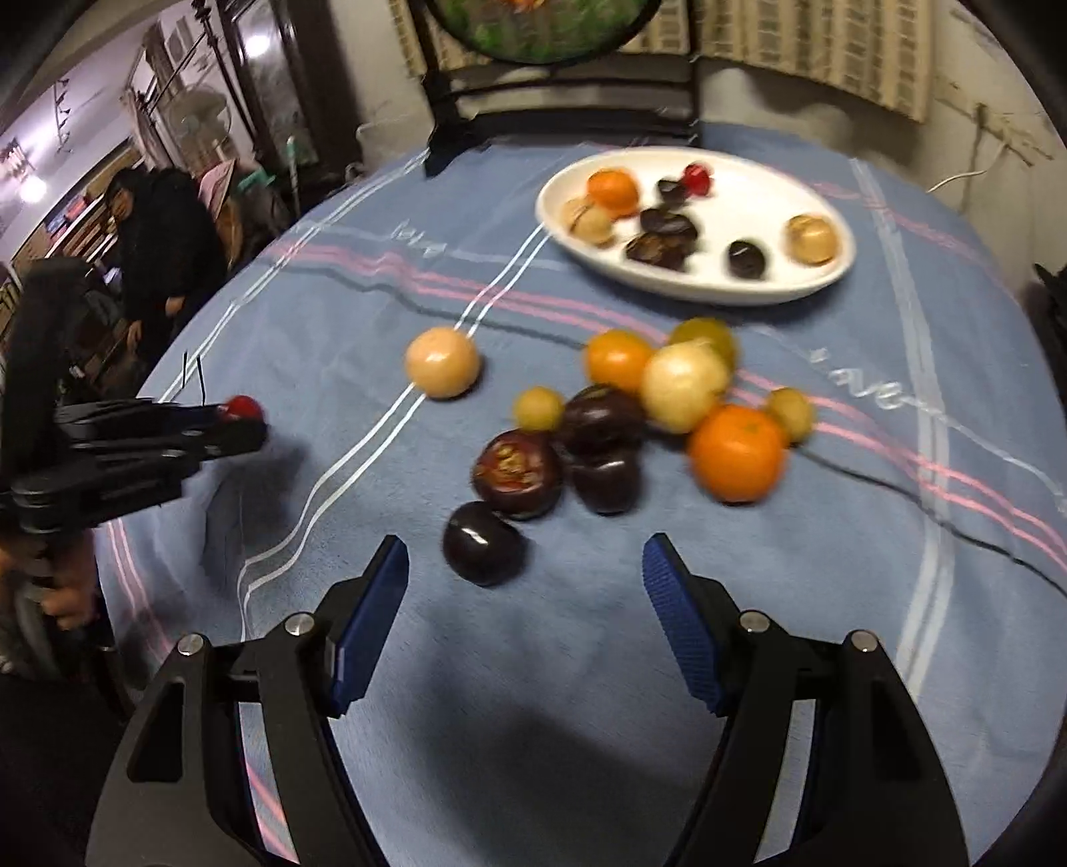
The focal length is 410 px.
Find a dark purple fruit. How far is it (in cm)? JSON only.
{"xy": [483, 549], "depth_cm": 15.9}
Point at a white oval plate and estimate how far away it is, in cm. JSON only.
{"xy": [753, 200], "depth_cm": 29.2}
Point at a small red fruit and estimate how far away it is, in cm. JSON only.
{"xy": [698, 176], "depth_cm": 29.5}
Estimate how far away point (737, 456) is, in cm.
15.2
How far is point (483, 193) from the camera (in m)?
0.377
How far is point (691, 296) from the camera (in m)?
0.219
